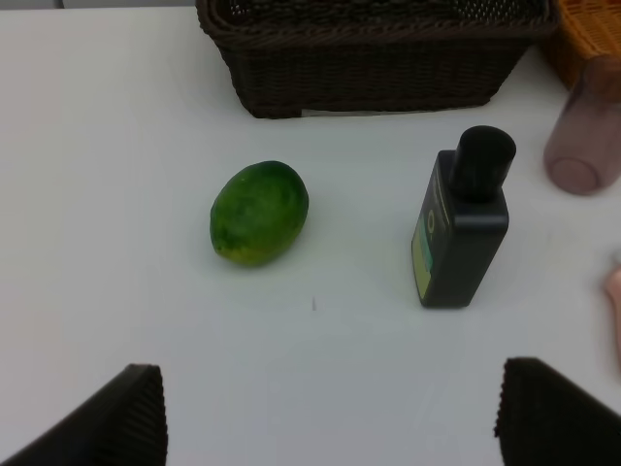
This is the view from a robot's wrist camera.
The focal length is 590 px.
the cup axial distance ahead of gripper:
346 millimeters
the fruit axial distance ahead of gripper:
265 millimeters
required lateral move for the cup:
right
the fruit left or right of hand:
left
